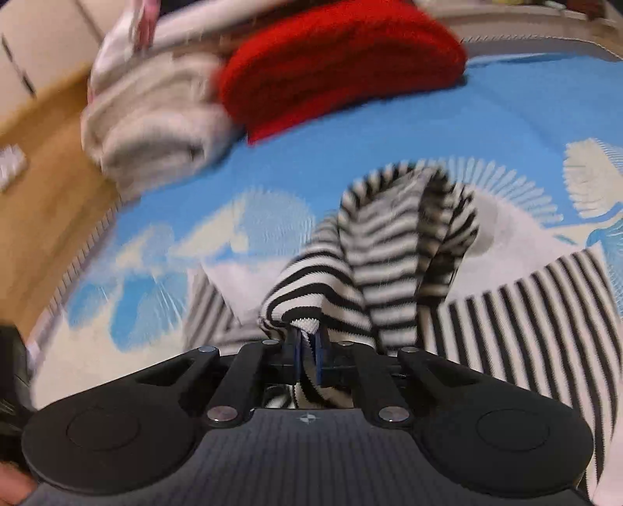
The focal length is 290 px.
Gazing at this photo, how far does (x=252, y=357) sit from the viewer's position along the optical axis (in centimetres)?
8.5

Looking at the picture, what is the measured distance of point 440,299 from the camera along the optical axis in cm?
23.1

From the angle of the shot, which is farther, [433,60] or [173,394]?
[433,60]

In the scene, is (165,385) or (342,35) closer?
(165,385)

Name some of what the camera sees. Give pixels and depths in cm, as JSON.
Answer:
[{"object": "folded red knit", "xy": [334, 66], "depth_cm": 50.1}]

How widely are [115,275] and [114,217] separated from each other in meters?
0.435

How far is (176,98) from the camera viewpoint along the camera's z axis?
0.631 metres

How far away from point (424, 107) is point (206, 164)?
1.739ft

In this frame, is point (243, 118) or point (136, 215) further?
point (136, 215)

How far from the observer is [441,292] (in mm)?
235

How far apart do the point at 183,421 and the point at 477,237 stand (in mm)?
274

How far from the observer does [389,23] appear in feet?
1.330

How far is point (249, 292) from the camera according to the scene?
0.323 metres

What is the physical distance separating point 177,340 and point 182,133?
1.744 feet

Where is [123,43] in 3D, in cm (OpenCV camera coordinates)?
(-53.2, -62.7, 53.0)

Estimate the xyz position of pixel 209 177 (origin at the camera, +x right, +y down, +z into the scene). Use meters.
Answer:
(-0.242, -0.206, 0.667)

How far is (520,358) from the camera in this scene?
166mm

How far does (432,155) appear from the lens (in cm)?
37.8
